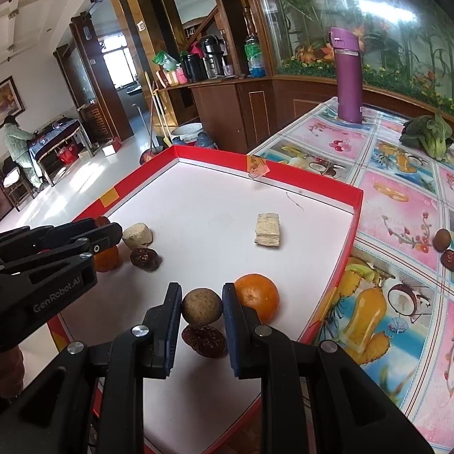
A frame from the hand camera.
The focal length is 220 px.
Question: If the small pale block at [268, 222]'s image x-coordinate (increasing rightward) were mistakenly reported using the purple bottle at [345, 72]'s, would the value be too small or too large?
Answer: Too large

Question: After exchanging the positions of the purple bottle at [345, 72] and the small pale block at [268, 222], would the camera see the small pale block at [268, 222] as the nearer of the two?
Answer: No

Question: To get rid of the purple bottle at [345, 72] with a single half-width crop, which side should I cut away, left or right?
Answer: Right

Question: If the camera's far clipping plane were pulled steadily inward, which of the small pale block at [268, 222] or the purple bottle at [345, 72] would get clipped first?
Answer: The purple bottle

